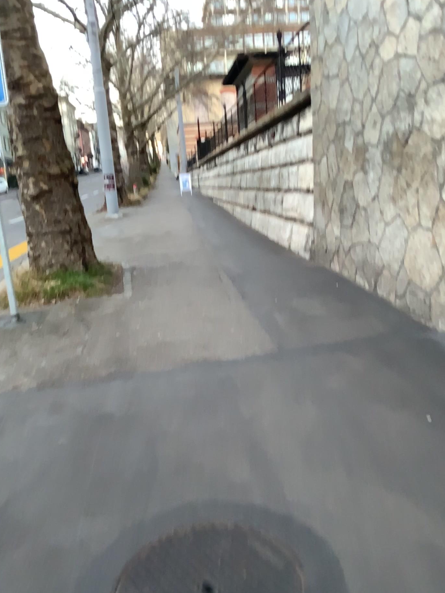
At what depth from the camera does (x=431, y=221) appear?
167 inches

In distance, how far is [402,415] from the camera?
2968 mm

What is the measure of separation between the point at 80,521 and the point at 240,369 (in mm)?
1832

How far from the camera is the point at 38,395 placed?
3.71 meters

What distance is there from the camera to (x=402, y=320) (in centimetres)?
458

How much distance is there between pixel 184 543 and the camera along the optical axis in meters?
2.09

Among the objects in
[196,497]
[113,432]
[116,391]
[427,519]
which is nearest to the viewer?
[427,519]

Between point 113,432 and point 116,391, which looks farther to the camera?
point 116,391

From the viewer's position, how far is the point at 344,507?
7.31ft

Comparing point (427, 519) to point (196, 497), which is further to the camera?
point (196, 497)

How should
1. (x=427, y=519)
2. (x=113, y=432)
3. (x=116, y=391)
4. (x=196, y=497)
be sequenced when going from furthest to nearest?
(x=116, y=391)
(x=113, y=432)
(x=196, y=497)
(x=427, y=519)

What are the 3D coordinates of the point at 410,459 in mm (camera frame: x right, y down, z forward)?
(934, 809, 2539)

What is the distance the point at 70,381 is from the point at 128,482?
160 centimetres

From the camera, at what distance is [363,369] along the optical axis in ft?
12.0

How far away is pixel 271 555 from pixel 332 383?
5.35ft

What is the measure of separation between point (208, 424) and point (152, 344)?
1.66 m

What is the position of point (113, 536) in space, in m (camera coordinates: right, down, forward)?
(-0.46, 1.02, 2.16)

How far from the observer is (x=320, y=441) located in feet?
9.03

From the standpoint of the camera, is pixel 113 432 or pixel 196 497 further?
pixel 113 432

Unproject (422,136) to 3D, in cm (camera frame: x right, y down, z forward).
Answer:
(163, -130, 414)

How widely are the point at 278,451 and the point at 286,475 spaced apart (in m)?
0.22

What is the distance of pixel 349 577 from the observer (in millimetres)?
1847

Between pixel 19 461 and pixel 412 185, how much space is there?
361 centimetres
